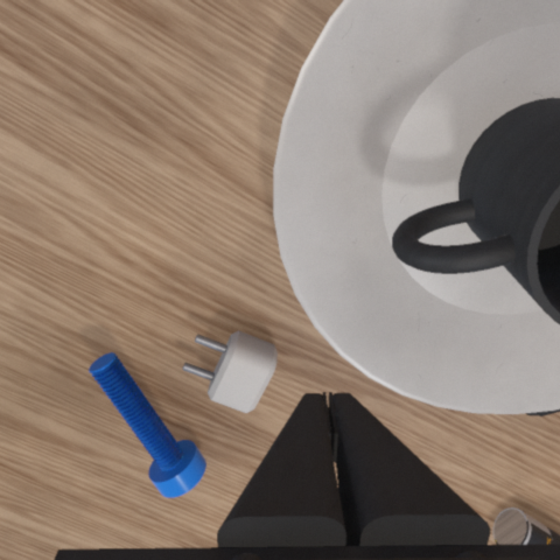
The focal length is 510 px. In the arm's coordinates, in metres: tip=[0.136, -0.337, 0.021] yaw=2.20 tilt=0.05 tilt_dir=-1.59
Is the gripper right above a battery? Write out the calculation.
Battery: at (523, 530)
Going straight down, the gripper lands at: (314, 244)
Gap right in the image ≈ 0.126 m
Gap up in the image ≈ -0.180 m
Image right, in the arm's axes = (cos(yaw), sin(yaw)) = (cos(2.20), sin(2.20)) = (-0.589, 0.808)
Image up, in the arm's axes = (-sin(yaw), cos(yaw)) = (-0.808, -0.589)
Move = gap right * image right + gap up * image up = 0.126 * (-0.589, 0.808) + (-0.180) * (-0.808, -0.589) = (0.071, 0.208) m
New position = tip + move = (0.136, -0.337) + (0.071, 0.208) = (0.207, -0.129) m
Distance to move = sqrt(0.071^2 + 0.208^2) = 0.220 m
Lined up (within 0.02 m)? 0.220 >= 0.02, so no
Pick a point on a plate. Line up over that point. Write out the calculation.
Plate: at (406, 155)
Going straight down, the gripper lands at: (314, 244)
Gap right in the image ≈ 0.039 m
Gap up in the image ≈ 0.037 m
Image right, in the arm's axes = (cos(yaw), sin(yaw)) = (cos(2.20), sin(2.20)) = (-0.589, 0.808)
Image up, in the arm's axes = (-sin(yaw), cos(yaw)) = (-0.808, -0.589)
Move = gap right * image right + gap up * image up = 0.039 * (-0.589, 0.808) + 0.037 * (-0.808, -0.589) = (-0.053, 0.010) m
New position = tip + move = (0.136, -0.337) + (-0.053, 0.010) = (0.083, -0.327) m
Distance to move = sqrt((-0.053)^2 + 0.010^2) = 0.054 m
Lined up already (within 0.02 m)? 0.054 >= 0.02, so no
